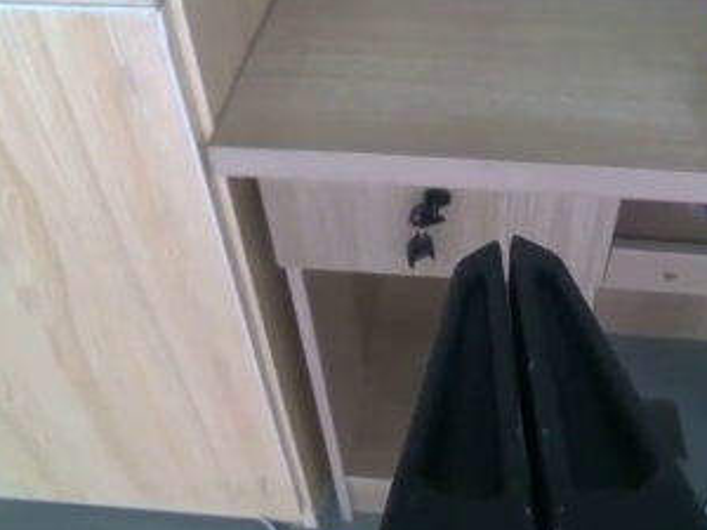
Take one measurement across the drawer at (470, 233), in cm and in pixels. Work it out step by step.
Real size ≈ 26.7 cm
Edge pixels: (269, 219), (608, 243)
Size in the image = sqrt((608 - 269)^2 + (243 - 219)^2) = 340 px
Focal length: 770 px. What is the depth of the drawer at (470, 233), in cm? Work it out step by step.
Distance = focal length * real size / size in the image = 770 * 26.7 / 340 = 60.5 cm
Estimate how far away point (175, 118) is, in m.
0.52
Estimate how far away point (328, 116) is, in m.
0.57
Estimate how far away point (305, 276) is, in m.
0.68
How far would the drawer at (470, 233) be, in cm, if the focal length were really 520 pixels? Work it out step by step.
Distance = focal length * real size / size in the image = 520 * 26.7 / 340 = 40.8 cm
